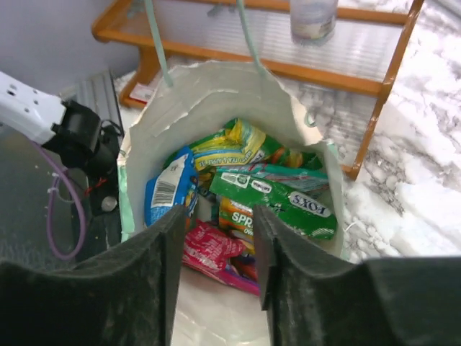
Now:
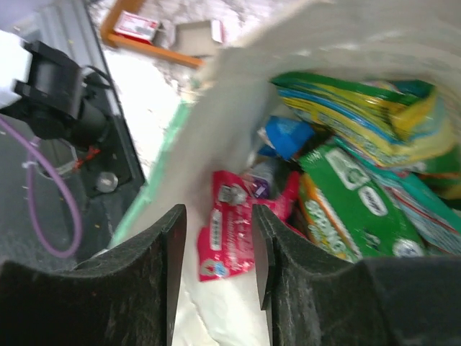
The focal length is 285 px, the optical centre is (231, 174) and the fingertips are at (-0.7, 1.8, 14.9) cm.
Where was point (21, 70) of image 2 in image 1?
[58, 118]
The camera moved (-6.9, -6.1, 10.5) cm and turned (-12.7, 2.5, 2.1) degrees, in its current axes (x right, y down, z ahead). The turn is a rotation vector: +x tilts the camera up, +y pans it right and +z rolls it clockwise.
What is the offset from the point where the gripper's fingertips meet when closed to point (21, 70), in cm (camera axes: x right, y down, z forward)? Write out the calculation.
Match in image 1: (58, 118)
Lens distortion: small
Without the rotation = (58, 118) rotated by (12.7, -2.5, -2.1) degrees = (24, 53)
Shift in y = 53 - 70 = -17 px
Pixels from centre = 53 - 174 = -121 px
Depth = (focal length · move down - pixels from centre · move ahead) / shift = (285 · (-6.1) - (-121) · 10.5) / (-17) = (-1738.5 - (-1270.5)) / (-17) = -468 / (-17) = 27.5 cm
Right of the camera ≈ -20.7 cm
Down from the camera ≈ -10.2 cm
Offset = (right, down, depth) - fingertips = (-20.7, -10.2, 27.5) - (-0.7, 1.8, 14.9) = (-20.0, -12.0, 12.6) cm
Between the fingers? no
